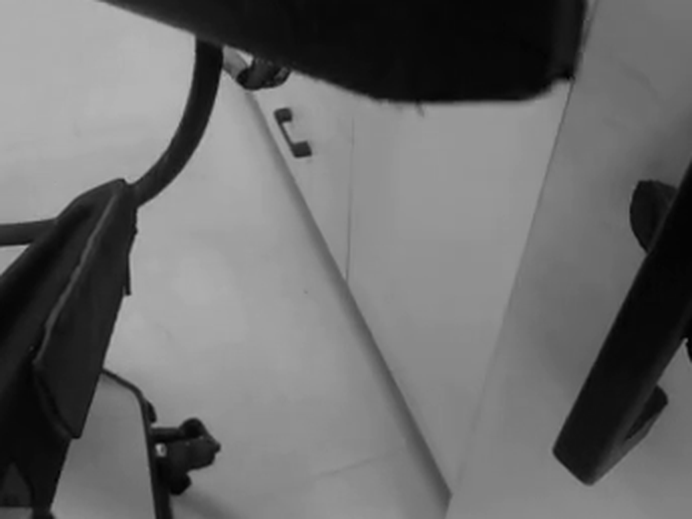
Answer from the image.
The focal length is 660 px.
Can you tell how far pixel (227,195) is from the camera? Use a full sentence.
The camera sees pixel (227,195) at a depth of 1091 millimeters.
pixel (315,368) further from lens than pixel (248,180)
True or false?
False.
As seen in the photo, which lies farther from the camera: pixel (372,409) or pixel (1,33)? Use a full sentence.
Given pixel (372,409) and pixel (1,33), the farther one from the lens is pixel (1,33).
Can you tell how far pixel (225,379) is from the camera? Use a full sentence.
The range from the camera to pixel (225,379) is 853 millimeters.
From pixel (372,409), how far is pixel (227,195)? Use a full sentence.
The segment joining pixel (372,409) and pixel (227,195) has a length of 457 millimeters.
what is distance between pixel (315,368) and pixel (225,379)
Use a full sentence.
The distance separating pixel (315,368) and pixel (225,379) is roughly 115 millimeters.
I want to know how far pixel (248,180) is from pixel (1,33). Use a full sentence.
A straight line from pixel (248,180) to pixel (1,33) would be 810 millimeters long.
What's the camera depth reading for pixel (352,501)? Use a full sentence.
Pixel (352,501) appears at a camera distance of 749 millimeters.
